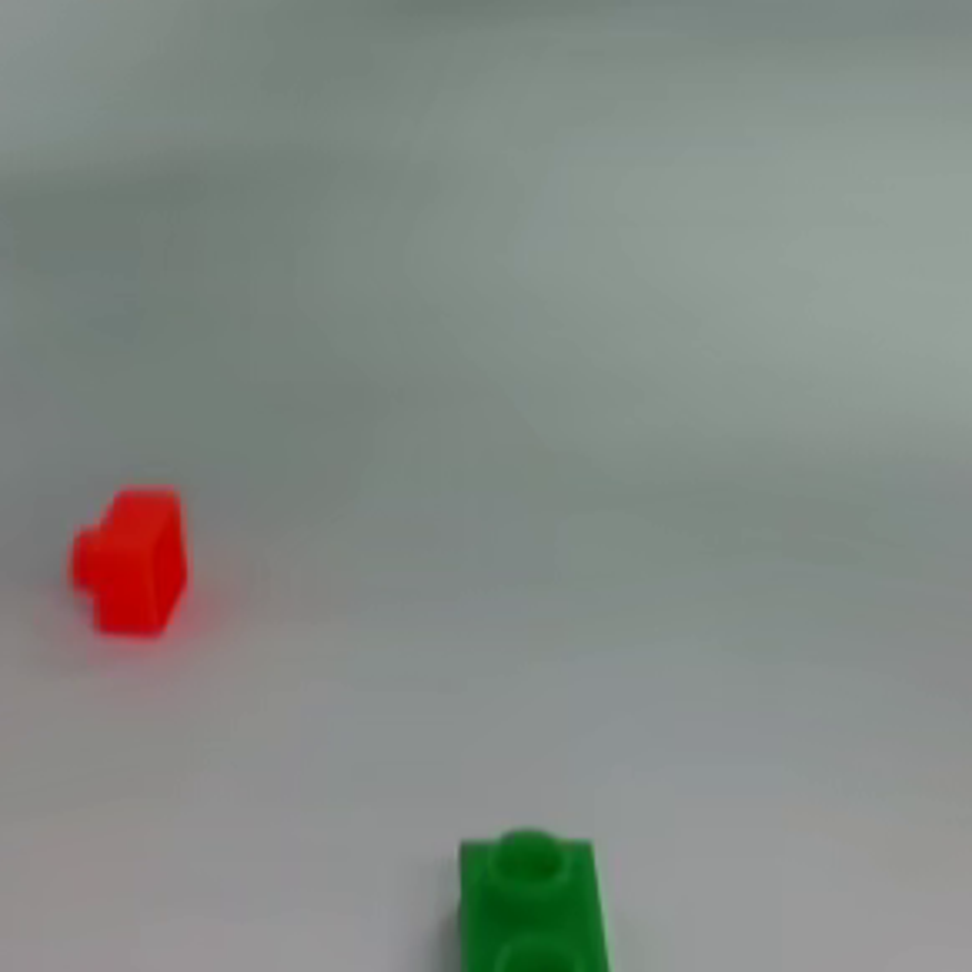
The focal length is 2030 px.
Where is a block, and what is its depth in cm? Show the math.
Position in the image: (529, 883)
Opposite edges: (462, 913), (599, 913)
Size in the image = 599 - 462 = 137 px
Physical size ≈ 1.5 cm
Distance = focal length · physical size / size in the image = 2030 · 1.5 / 137 = 22.2 cm
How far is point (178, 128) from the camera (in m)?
0.474
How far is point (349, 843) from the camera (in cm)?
24.7
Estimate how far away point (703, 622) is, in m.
0.283
